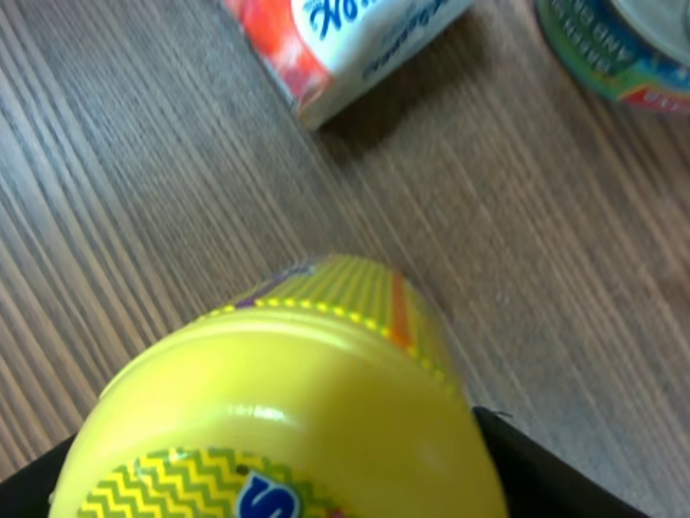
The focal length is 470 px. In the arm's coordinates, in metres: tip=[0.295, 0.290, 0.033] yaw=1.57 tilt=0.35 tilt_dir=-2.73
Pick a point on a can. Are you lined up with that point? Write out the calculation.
Can: at (288, 412)
Going straight down, the gripper lands at: (323, 359)
Error right in the image ≈ 0.005 m (measured parallel to the ground, though from here the point appears left of the landing spot)
Error up in the image ≈ 0.022 m (measured parallel to the ground, though from here the point appears below the landing spot)
Image right, in the arm's axes = (cos(yaw), sin(yaw)) = (cos(1.57), sin(1.57)) = (0.001, 1.000)
Image up, in the arm's axes = (-sin(yaw), cos(yaw)) = (-1.000, 0.001)
Move = error right × image right + error up × image up = 0.005 × (0.001, 1.000) + 0.022 × (-1.000, 0.001) = (-0.022, 0.005) m
Goal = tip + move = (0.295, 0.290) + (-0.022, 0.005) = (0.273, 0.295) m
Distance to move = √((-0.022)² + 0.005²) = 0.023 m
Lined up (within 0.02 m)? 0.023 ≥ 0.02, so no
